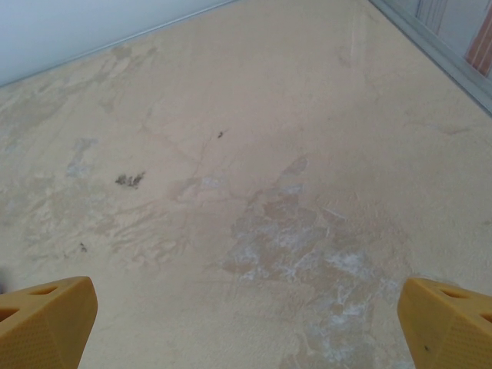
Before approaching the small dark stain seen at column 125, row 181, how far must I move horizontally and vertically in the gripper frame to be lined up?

left 0.121 meters, down 0.061 meters

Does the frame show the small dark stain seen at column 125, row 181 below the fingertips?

no

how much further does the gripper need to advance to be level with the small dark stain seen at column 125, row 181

roughly 0.198 meters

